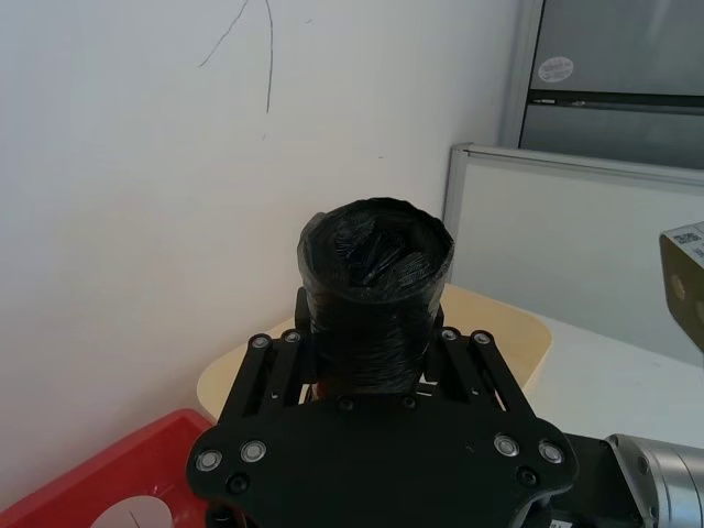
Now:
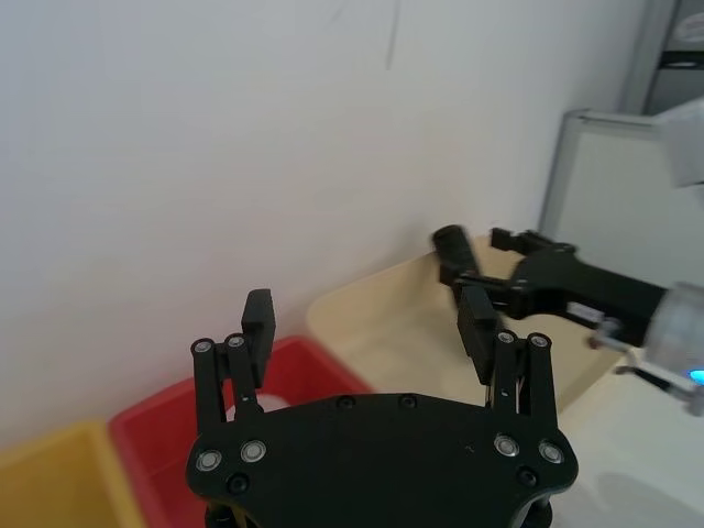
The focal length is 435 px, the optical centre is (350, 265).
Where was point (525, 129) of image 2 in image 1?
[414, 164]
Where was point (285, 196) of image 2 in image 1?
[156, 257]
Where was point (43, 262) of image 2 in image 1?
out of view
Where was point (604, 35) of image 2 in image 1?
[478, 75]
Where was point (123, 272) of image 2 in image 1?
out of view
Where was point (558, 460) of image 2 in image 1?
on the gripper
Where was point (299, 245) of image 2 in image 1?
[180, 308]
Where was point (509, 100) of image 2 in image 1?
[396, 138]
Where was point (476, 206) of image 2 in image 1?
hidden
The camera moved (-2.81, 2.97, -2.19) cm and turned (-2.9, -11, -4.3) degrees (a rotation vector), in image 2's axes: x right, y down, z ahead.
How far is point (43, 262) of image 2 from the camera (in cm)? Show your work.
In image 1: out of view, so can't triangulate
Estimated depth ≈ 29.4 cm
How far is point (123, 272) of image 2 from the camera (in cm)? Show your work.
In image 1: out of view, so can't triangulate
Estimated depth ≈ 33.4 cm
